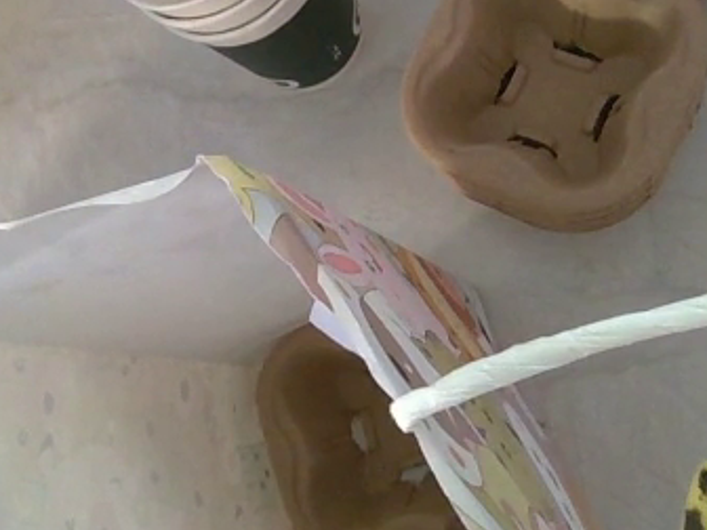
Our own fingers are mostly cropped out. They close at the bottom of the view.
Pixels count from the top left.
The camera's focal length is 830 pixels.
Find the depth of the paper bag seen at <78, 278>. 21.7 centimeters
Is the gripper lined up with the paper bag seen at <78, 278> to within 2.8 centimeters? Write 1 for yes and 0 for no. 0
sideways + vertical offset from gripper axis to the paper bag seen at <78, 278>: left: 4.9 centimeters; down: 4.3 centimeters
